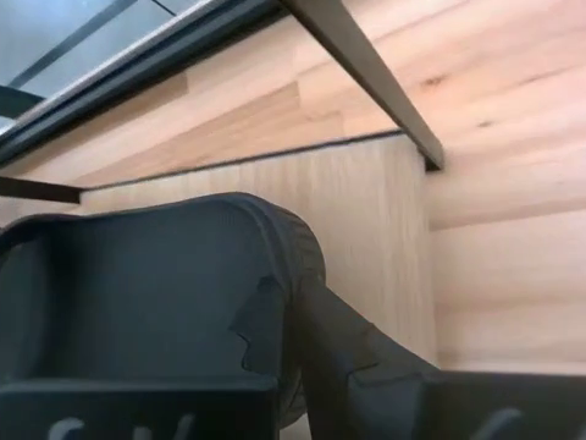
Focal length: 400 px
- Tell me which of the point at (256, 44) and the point at (580, 270) is more distant from the lens.
- The point at (256, 44).
- Distance from camera: which is greater, the point at (211, 111) or the point at (506, 287)?
- The point at (211, 111).
- is the point at (327, 330) closer than 10cm to the camera
Write 1 for yes and 0 for no.
- 1
- Quick one: depth of the point at (409, 337)? Give it in cm.
- 14.2cm.
- How far does the camera sit from the point at (434, 50)? Give it in cm.
- 19.2cm.
- What distance is there between the point at (580, 270) and the point at (327, 330)? Give it in cm.
- 13.3cm.
